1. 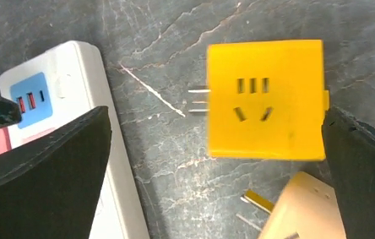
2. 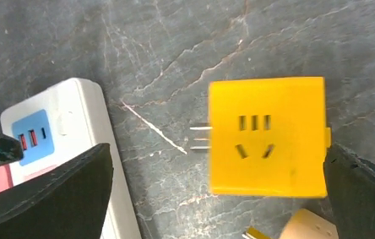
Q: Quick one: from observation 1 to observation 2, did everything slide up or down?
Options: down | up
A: down
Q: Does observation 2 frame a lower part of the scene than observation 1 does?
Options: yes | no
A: no
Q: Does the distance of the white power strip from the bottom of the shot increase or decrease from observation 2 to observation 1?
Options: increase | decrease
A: increase
